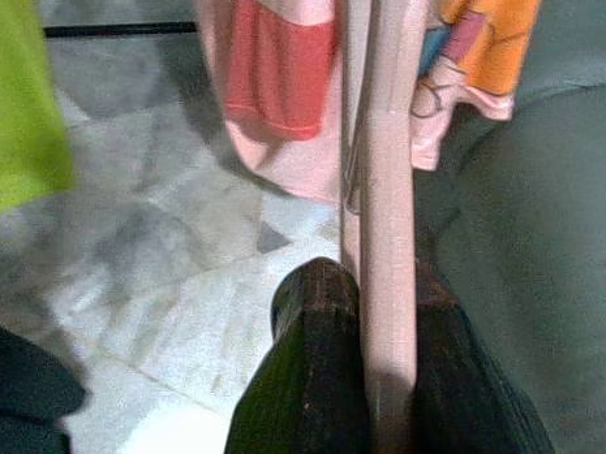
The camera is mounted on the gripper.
For the spot at pixel <568, 137> versus the spot at pixel <55, 281>, the deeper object is the spot at pixel <55, 281>.
Measured from the camera, the closer of the spot at pixel <549, 142> and the spot at pixel <210, 350> is the spot at pixel <549, 142>.
By my estimate, the spot at pixel <372, 20> is seven centimetres from the camera.
